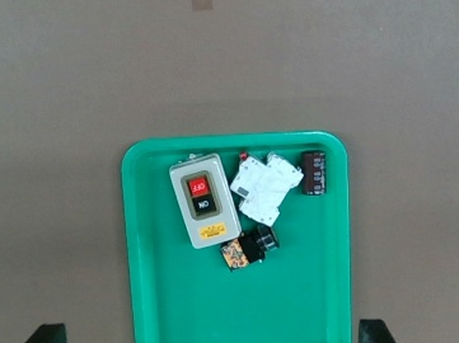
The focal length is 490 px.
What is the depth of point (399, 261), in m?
0.625
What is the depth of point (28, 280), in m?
0.609
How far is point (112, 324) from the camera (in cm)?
62.1
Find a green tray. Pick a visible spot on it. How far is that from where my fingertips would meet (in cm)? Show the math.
Where the fingertips would meet: pixel (215, 331), depth ≈ 16.4 cm
Green tray: pixel (258, 330), depth ≈ 62.8 cm
Ahead = object depth - fingertip depth = 62.8 - 16.4 = 46.4 cm
Right of the fingertips ≈ 2.5 cm
Down from the fingertips ≈ 17.5 cm
Total distance = √(ahead² + right² + down²) = √(46.4² + 2.5² + 17.5²) = 49.7 cm
